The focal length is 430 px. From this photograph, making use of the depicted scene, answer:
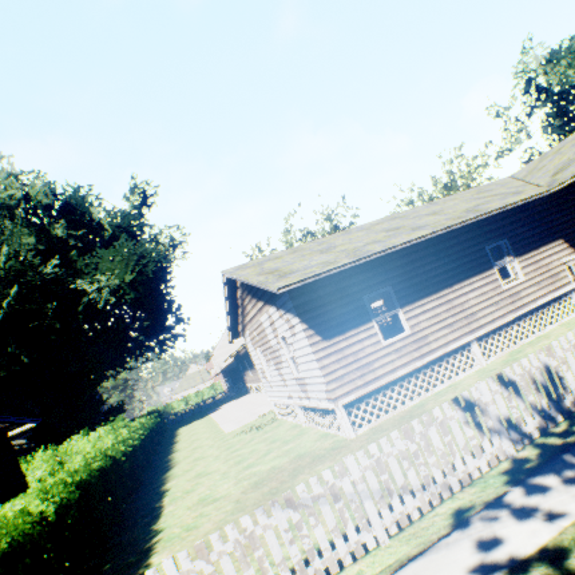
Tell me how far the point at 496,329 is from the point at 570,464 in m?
9.00

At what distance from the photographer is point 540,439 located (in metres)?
6.43

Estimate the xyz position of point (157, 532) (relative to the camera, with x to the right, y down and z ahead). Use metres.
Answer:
(-3.25, 6.29, 11.07)

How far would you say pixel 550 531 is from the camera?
4.12m

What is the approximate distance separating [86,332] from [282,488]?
3084cm

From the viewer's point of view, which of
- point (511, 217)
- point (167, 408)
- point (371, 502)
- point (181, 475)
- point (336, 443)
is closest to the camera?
point (371, 502)

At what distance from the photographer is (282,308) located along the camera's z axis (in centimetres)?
1315

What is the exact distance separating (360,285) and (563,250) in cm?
840

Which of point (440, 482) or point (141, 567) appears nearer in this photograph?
point (440, 482)

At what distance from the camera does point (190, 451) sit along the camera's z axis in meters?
23.2

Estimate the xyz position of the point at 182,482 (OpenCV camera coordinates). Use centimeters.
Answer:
(-377, 724, 1603)

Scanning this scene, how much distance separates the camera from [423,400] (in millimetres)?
12166

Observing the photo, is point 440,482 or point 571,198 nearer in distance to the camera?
point 440,482

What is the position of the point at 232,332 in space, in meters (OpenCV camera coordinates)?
(-2.58, 2.28, 21.50)

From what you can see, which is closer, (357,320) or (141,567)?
(141,567)

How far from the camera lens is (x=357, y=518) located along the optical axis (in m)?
5.56

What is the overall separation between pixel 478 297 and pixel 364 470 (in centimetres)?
963

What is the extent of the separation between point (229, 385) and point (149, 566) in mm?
59412

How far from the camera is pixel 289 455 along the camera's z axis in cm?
1285

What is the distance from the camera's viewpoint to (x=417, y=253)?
13.4 meters

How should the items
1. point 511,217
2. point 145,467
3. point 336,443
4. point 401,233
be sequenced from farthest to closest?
point 145,467
point 511,217
point 401,233
point 336,443

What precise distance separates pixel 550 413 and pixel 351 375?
5.99m

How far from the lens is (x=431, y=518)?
5674mm
